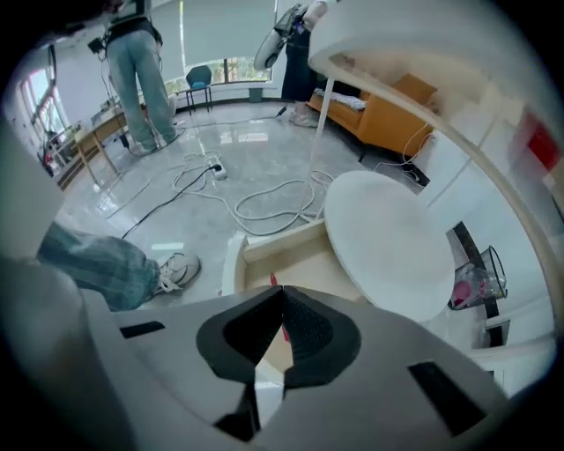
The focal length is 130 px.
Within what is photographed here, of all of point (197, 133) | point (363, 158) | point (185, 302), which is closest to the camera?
point (185, 302)

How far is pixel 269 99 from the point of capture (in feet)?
6.923

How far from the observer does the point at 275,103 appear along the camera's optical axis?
205.8 centimetres

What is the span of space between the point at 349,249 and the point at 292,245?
0.134 meters

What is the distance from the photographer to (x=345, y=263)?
8.26 inches

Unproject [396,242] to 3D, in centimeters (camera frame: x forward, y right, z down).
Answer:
(25.2, 25.9, 4.9)

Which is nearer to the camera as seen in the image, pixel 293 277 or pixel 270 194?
pixel 293 277

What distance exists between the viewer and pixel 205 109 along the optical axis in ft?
5.776

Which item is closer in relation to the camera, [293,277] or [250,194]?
[293,277]

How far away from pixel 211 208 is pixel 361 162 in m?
1.004

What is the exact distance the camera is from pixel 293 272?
11.69 inches

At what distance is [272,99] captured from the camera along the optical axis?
2.114m

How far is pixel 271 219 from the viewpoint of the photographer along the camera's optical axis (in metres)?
0.495

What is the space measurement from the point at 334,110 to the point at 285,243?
4.003ft

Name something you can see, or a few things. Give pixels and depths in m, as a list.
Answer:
- open drawer (304, 255): 0.322 m

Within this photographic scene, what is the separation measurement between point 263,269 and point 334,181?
0.290m

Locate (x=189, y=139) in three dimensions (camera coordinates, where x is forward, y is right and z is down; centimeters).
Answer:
(92.7, -82.8, -71.9)

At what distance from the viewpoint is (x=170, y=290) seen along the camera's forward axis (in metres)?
0.277
